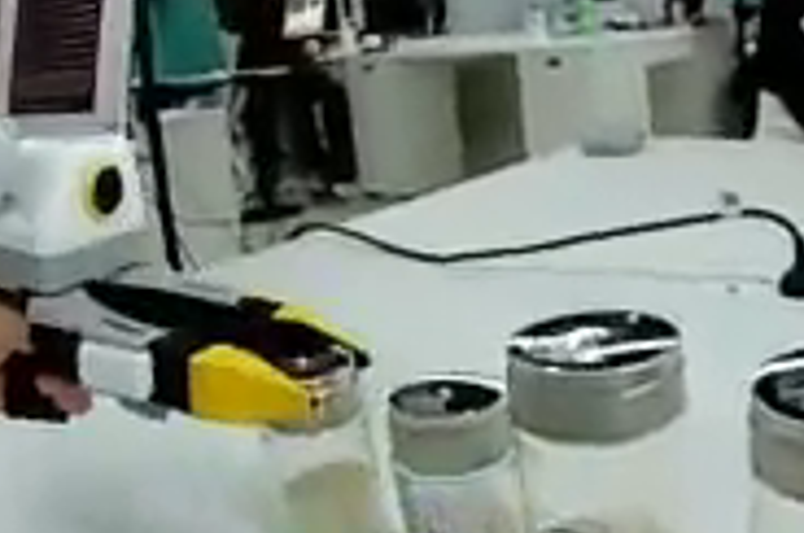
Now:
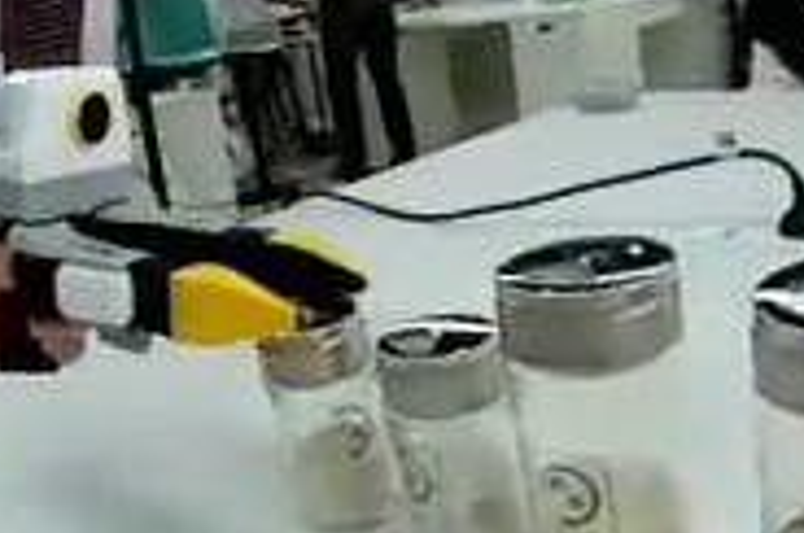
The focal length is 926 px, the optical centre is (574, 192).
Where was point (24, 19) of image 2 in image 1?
[39, 38]
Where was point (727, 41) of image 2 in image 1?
[735, 82]
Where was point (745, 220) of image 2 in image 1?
[747, 277]
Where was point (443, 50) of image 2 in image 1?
[451, 78]
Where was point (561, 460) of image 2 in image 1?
[562, 523]
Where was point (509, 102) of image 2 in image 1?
[515, 135]
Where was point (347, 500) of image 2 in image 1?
out of view
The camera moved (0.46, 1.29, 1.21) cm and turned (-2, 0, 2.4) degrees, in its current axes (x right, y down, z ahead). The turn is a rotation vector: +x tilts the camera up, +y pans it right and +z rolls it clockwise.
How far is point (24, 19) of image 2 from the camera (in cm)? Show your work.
Match in image 1: (39, 38)
Lens distortion: too large to triangulate
Estimated depth: about 91.8 cm
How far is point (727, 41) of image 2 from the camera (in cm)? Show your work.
Match in image 1: (735, 82)
Lens distortion: small
Without the rotation = (735, 82) rotated by (2, 0, -2.4) degrees = (730, 42)
Disparity in x = 730 - 727 = 3 px, too small to triangulate
Estimated depth: about 441.5 cm
